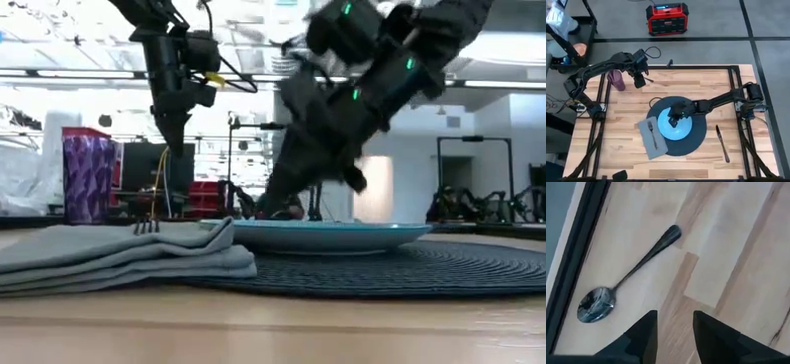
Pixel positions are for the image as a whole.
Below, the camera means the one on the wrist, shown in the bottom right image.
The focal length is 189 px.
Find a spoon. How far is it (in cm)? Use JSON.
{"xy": [626, 276], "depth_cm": 23.6}
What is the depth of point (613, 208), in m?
0.23
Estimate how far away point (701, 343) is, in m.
0.09
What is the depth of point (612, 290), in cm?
24.1
